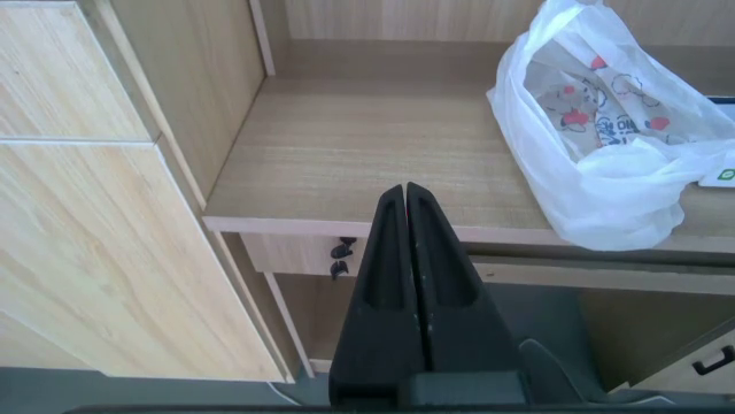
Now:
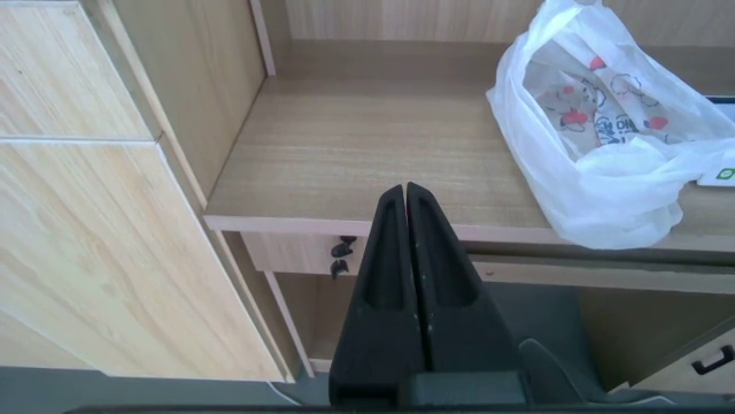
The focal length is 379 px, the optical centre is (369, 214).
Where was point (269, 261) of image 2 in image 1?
[269, 262]
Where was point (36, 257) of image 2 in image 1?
[34, 258]
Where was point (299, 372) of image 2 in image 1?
[299, 372]
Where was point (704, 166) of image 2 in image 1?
[706, 167]
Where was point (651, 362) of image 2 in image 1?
[652, 363]
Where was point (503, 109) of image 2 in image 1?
[504, 110]
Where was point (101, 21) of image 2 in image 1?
[99, 21]
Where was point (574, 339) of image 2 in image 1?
[575, 339]
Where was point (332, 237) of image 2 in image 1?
[332, 238]
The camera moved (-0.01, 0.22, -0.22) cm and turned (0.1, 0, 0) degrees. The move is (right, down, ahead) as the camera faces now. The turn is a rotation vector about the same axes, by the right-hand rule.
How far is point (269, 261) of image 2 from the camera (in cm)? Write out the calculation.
In image 1: (269, 262)
Lens distortion: small
With the camera's turn undone = (269, 262) rotated by (-0.1, 0, 0) degrees = (269, 263)
Shift in y = 263 - 261 = 2 px, too small to triangulate
Depth: about 54.3 cm
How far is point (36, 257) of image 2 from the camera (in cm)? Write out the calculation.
In image 1: (34, 258)
Lens distortion: small
With the camera's turn undone = (34, 258) rotated by (-0.1, 0, 0) degrees = (34, 259)
Shift in x = 34 - 36 = -2 px, too small to triangulate
Depth: about 52.7 cm
